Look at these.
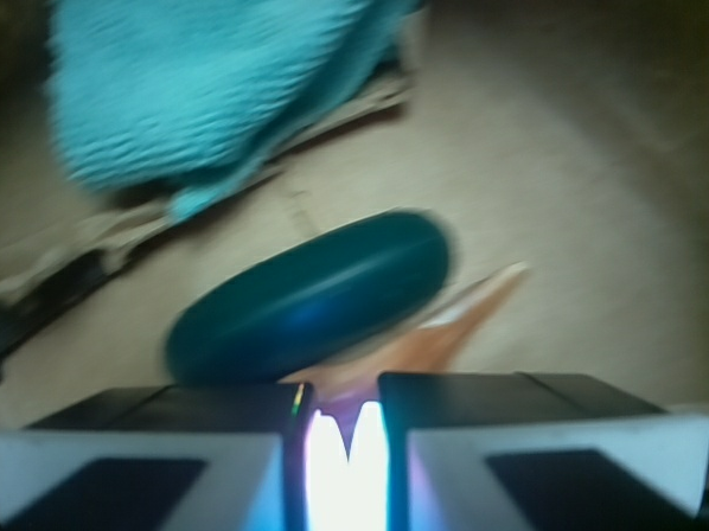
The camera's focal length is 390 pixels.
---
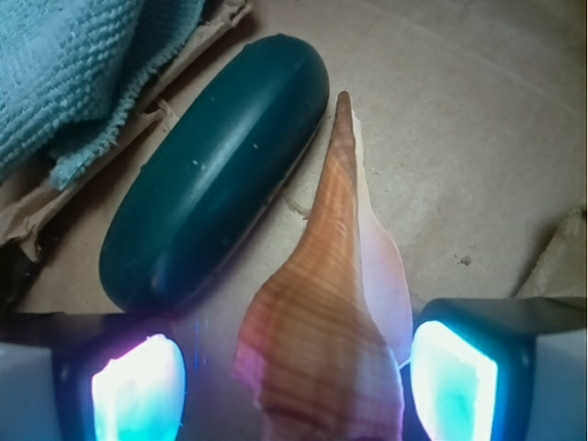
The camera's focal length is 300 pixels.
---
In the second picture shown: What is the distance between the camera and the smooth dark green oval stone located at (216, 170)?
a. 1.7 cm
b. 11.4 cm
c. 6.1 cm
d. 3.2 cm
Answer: c. 6.1 cm
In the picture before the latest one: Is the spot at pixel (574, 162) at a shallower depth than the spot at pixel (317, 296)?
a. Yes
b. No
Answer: b. No
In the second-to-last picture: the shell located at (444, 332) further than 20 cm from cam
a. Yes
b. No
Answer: b. No
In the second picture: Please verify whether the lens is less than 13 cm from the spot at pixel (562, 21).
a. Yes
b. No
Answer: a. Yes
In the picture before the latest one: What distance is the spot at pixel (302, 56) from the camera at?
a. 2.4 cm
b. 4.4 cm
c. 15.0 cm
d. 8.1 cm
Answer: d. 8.1 cm
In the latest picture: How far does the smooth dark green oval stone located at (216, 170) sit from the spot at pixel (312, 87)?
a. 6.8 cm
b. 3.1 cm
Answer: b. 3.1 cm
